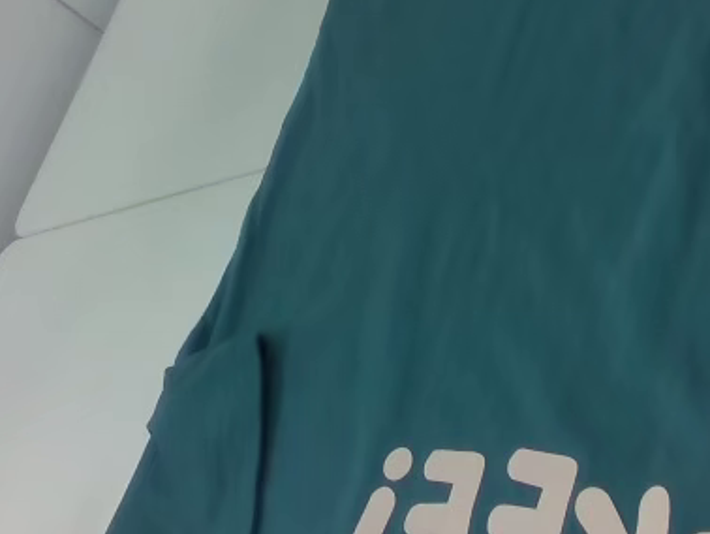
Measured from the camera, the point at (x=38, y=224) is 847mm away.
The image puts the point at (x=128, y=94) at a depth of 850mm.
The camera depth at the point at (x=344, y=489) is 452mm.
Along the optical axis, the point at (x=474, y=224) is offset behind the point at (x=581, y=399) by 87mm.
